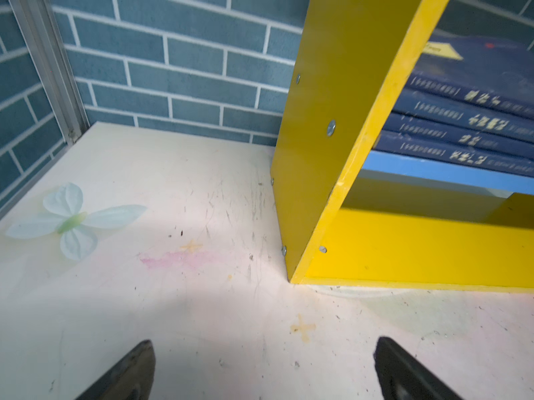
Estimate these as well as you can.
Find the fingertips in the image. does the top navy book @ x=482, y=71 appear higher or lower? higher
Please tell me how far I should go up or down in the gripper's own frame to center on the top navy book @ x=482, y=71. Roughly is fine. 10 cm up
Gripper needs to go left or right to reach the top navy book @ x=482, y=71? right
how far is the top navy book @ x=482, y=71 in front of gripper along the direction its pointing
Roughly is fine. 14 cm
